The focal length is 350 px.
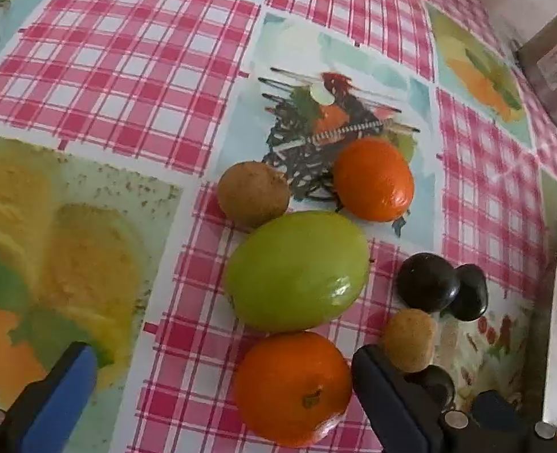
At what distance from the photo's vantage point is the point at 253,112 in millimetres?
156

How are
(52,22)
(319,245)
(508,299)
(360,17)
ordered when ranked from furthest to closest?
(360,17) → (508,299) → (52,22) → (319,245)

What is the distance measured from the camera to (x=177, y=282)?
0.124 m

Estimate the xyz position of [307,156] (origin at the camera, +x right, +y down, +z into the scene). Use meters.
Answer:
(0.013, -0.032, 0.158)

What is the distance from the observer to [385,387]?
8.9cm

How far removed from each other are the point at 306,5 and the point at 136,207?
168mm

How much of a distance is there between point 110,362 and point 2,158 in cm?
9.7

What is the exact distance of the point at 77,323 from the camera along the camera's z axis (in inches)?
4.21

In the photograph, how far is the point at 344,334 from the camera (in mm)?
139

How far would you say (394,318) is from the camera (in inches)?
5.33

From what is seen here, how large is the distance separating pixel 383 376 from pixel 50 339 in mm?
113

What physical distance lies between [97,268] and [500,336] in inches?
8.41

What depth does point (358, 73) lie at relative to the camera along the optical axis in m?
0.187

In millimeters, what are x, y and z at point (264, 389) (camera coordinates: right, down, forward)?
(-3, 48, 96)

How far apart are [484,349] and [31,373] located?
0.218 m

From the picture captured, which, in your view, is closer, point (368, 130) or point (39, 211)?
point (39, 211)

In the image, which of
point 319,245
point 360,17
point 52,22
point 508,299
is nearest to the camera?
point 319,245

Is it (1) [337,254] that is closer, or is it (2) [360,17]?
(1) [337,254]

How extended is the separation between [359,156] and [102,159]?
0.336 feet

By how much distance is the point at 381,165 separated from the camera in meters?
0.133

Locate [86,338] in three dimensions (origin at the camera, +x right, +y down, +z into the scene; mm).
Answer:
(-67, 40, 107)

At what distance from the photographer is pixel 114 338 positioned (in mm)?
110

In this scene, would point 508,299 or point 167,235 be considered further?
point 508,299
